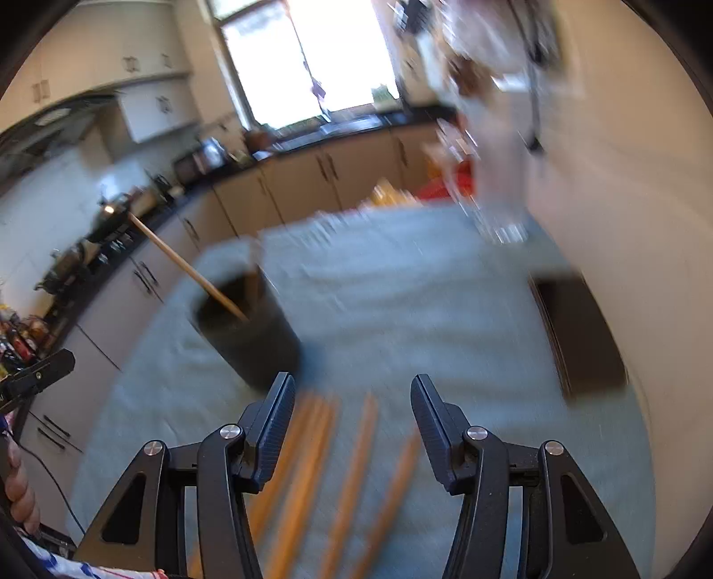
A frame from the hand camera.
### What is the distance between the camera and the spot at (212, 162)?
roughly 1.33m

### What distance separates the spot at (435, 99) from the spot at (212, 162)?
roughly 1.44m

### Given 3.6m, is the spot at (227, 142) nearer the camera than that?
yep

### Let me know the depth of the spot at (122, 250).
roughly 0.88m

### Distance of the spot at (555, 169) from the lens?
roughly 0.39m

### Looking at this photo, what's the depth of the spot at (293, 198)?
roughly 1.43m

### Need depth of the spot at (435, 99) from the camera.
roughly 1.30m

